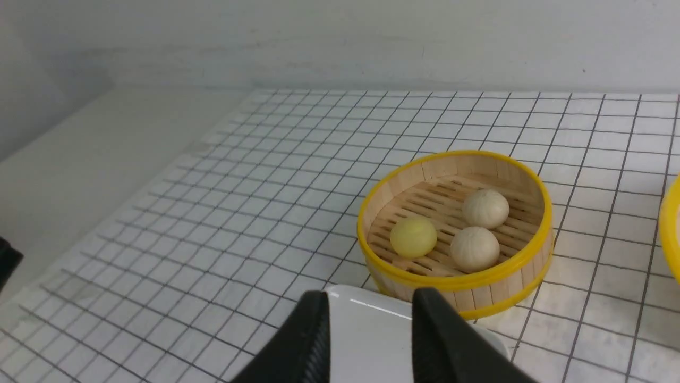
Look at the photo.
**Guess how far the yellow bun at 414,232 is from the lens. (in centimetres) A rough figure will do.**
~56 cm

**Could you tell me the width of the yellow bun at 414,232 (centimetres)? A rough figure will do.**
~5 cm

